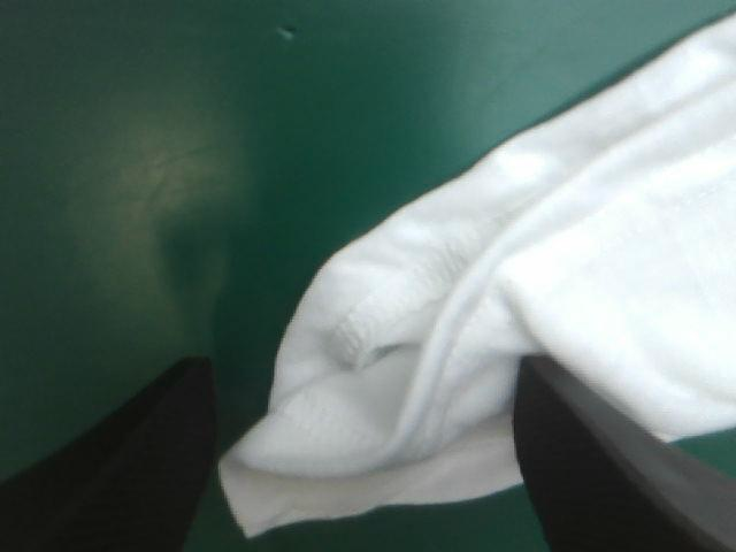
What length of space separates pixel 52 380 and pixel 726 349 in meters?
0.151

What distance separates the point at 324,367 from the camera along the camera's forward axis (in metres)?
0.124

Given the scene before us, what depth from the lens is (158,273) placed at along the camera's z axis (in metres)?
0.126

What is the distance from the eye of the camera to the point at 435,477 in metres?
0.131

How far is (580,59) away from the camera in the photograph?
105 mm

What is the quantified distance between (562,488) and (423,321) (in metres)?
0.039

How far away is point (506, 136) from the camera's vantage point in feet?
0.364

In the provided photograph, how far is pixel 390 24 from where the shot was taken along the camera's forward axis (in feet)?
0.345

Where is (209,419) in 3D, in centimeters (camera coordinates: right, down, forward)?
(-3.1, 3.5, 11.5)

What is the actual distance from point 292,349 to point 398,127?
2.06 inches

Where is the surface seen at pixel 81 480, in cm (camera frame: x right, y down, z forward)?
(-3.6, 3.0, 7.3)

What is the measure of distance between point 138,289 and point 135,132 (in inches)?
1.38

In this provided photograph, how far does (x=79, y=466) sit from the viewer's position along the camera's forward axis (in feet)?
0.252

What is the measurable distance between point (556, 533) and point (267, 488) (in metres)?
0.065

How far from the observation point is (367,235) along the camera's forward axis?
118mm

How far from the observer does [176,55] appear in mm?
109

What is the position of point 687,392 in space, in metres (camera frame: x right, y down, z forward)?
(0.068, 0.031, 0.121)
